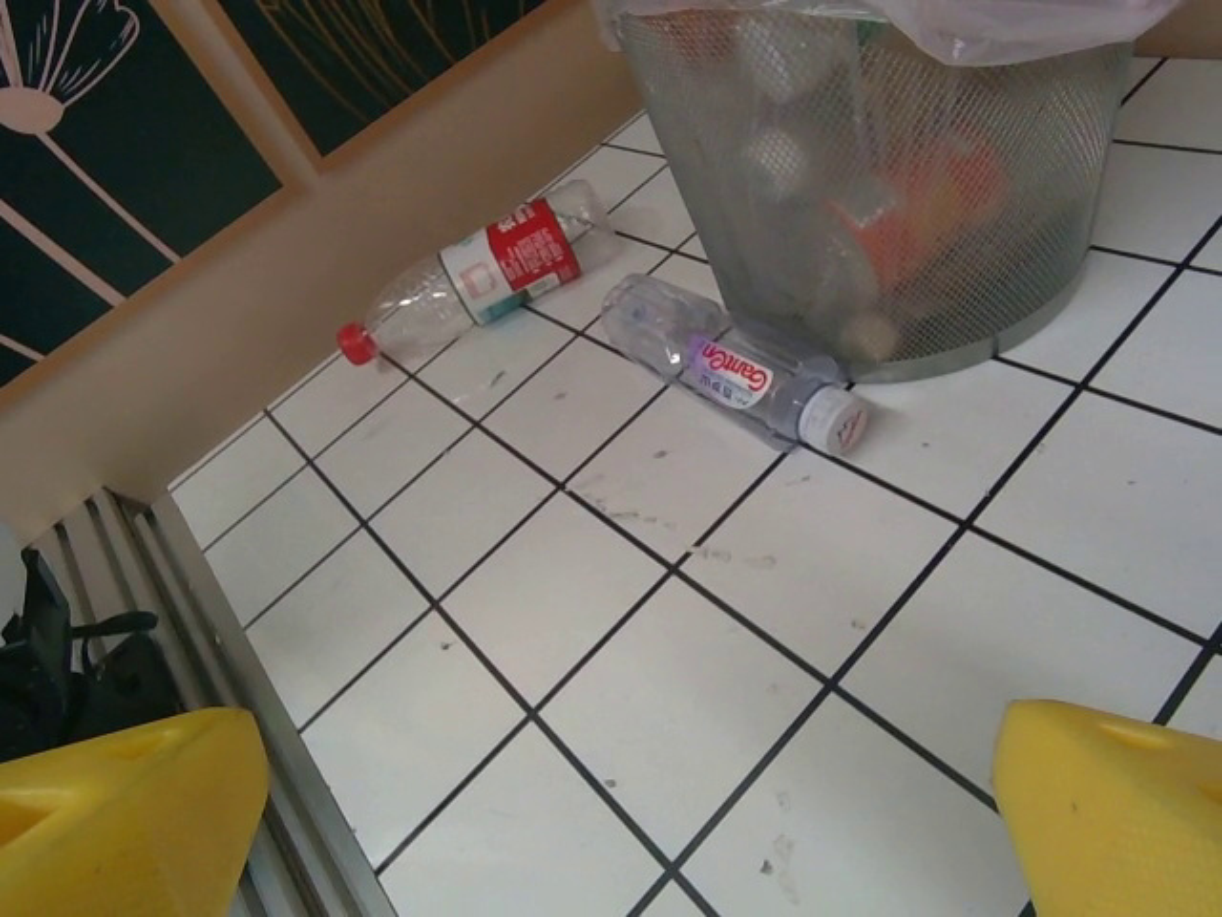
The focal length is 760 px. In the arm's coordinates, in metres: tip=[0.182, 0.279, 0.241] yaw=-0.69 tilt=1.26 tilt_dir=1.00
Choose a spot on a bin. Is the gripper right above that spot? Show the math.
Bin: pixel (888, 201)
Going straight down, the gripper lands: below the picture
Gap right in the picture ~ 0.090 m
Gap up in the picture ~ 0.273 m
Picture right, in the arm's axes = (cos(yaw), sin(yaw)) = (cos(-0.69), sin(-0.69)) = (0.771, -0.637)
Picture up, in the arm's axes = (-sin(yaw), cos(yaw)) = (0.637, 0.771)
Move = gap right * picture right + gap up * picture up = 0.090 * (0.771, -0.637) + 0.273 * (0.637, 0.771) = (0.243, 0.153) m
Target = tip + move = (0.182, 0.279) + (0.243, 0.153) = (0.425, 0.432) m
Length of the move = sqrt(0.243**2 + 0.153**2) = 0.287 m
Lined up (within 0.02 m)? 0.287 >= 0.02, so no
